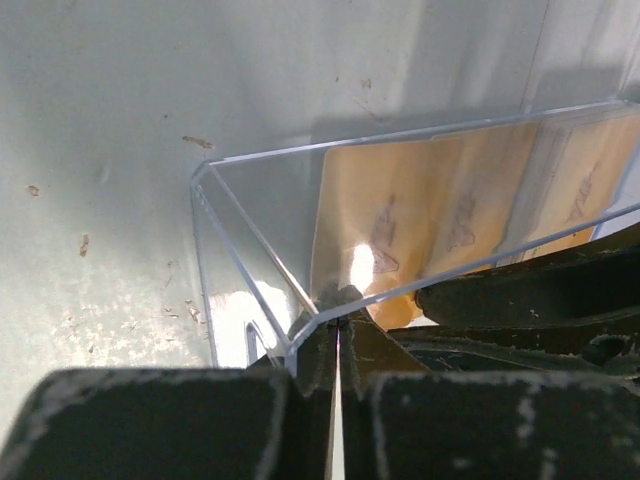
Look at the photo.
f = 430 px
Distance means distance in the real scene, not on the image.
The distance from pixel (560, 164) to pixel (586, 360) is 4.7 inches.
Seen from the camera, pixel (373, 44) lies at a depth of 4.5 inches.
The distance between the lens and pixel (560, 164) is 7.2 inches.
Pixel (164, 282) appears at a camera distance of 4.9 inches.
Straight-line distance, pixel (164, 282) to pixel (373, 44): 3.4 inches.
